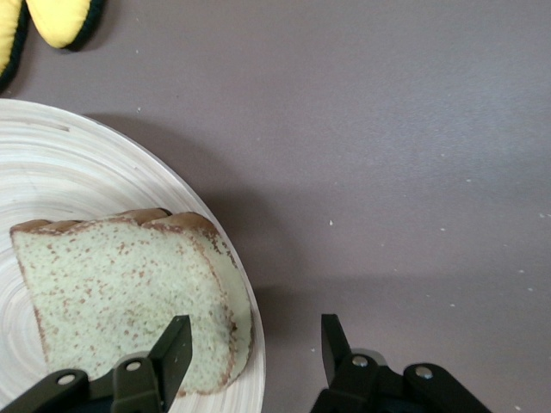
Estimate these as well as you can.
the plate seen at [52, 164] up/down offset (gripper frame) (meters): up: 0.08
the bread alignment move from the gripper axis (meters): left: 0.08 and up: 0.01
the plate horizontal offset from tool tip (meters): left: 0.13
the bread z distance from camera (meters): 0.19
